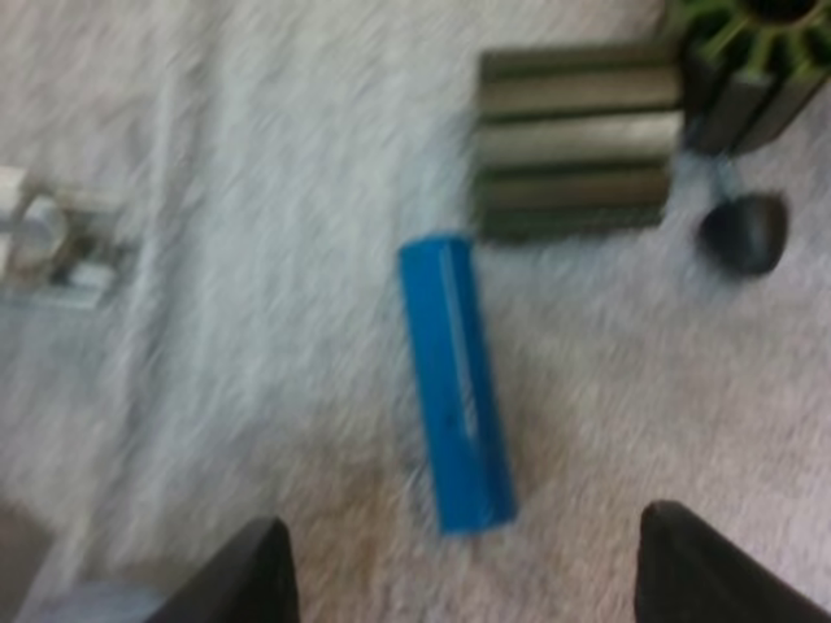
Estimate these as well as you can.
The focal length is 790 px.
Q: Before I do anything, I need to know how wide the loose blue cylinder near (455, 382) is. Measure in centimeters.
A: 1.6 cm
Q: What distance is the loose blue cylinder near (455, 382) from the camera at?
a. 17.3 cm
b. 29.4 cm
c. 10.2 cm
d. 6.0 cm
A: a
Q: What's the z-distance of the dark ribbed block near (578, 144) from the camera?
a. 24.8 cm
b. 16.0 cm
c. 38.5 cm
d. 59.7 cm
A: b
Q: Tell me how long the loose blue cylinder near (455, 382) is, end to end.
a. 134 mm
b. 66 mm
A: b
